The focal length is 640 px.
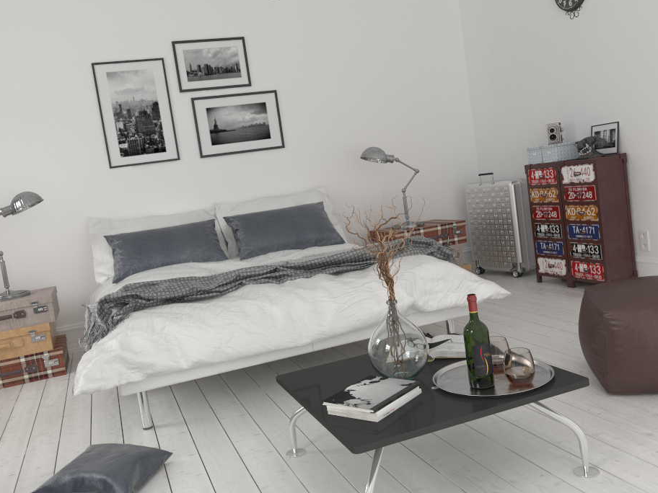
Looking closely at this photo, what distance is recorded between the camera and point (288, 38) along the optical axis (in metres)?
5.41

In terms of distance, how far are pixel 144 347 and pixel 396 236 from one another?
263cm

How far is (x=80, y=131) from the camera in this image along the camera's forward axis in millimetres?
4876

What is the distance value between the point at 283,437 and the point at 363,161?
342 centimetres

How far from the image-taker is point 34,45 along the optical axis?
4737 millimetres

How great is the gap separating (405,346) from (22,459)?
189 cm

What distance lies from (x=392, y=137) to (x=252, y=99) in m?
1.32

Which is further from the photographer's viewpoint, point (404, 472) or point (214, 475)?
point (214, 475)

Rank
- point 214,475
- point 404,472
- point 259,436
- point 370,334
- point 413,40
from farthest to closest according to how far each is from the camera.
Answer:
point 413,40, point 370,334, point 259,436, point 214,475, point 404,472

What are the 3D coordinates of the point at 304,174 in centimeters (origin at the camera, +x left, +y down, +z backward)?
(21, -63, -551)

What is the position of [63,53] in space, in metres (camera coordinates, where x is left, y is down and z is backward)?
(2.01, -1.46, -4.81)

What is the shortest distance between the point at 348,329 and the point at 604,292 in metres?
1.18

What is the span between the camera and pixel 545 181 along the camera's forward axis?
482 centimetres

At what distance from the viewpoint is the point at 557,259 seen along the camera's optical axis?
4.84 m

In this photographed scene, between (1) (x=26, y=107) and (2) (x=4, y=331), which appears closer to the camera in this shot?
(2) (x=4, y=331)

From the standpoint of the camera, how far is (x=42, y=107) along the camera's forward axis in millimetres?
4776

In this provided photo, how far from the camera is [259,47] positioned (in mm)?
5320

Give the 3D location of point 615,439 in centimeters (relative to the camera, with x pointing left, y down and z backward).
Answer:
(-101, 68, -227)

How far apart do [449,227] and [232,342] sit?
2729 mm

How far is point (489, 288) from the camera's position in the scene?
3.34 meters

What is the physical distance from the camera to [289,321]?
308cm

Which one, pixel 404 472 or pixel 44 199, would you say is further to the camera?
pixel 44 199

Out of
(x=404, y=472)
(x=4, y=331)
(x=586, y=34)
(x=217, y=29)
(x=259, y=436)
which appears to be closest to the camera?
(x=404, y=472)
